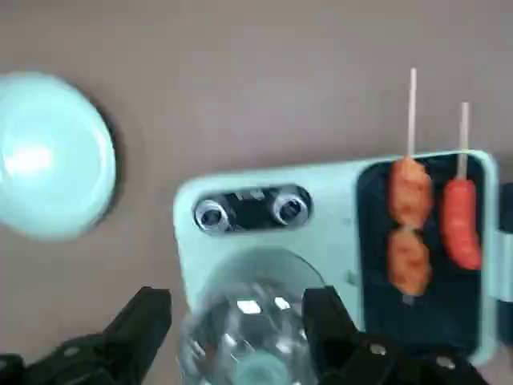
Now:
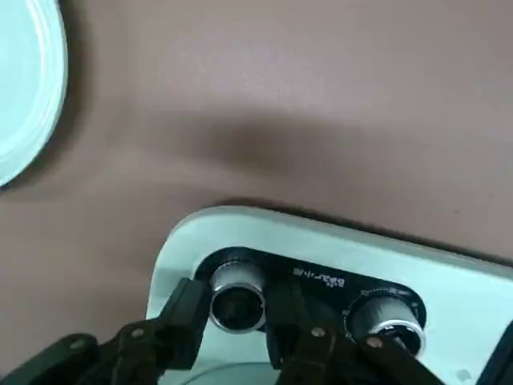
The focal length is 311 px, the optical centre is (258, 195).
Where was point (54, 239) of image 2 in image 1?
[128, 235]
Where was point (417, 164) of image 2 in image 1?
[296, 126]
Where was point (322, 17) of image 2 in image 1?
[218, 75]
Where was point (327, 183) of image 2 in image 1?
[254, 153]
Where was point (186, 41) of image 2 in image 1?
[159, 111]
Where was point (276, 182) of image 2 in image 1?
[228, 163]
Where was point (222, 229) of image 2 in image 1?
[197, 185]
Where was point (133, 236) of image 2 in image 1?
[167, 219]
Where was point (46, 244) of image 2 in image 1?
[125, 239]
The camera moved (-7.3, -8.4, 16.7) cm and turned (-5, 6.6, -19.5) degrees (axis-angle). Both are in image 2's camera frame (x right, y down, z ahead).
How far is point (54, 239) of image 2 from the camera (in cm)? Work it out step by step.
Match in image 1: (128, 235)
Lens distortion: small
Corrected for the turn = (128, 235) rotated by (5, -6.6, 19.5) degrees = (83, 155)
Disparity in y = 155 − 239 = -84 px
Pixels from centre = 155 − 195 = -40 px
Depth = (focal length × move down − pixels from centre × move ahead) ÷ disparity = (311 × (-8.4) − (-40) × 16.7) ÷ (-84) = (-2612.4 − (-668)) ÷ (-84) = -1944.4 ÷ (-84) = 23.1 cm
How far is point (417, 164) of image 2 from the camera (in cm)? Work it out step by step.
Match in image 1: (296, 126)
Lens distortion: small
Corrected for the turn = (296, 126) rotated by (5, -6.6, 19.5) degrees = (287, 109)
Disparity in x = 287 − 417 = -130 px
Pixels from centre = 287 − 258 = 29 px
Depth = (focal length × move right − pixels from centre × move ahead) ÷ disparity = (311 × (-7.3) − 29 × 16.7) ÷ (-130) = (-2270.3 − 484.3) ÷ (-130) = -2754.6 ÷ (-130) = 21.2 cm
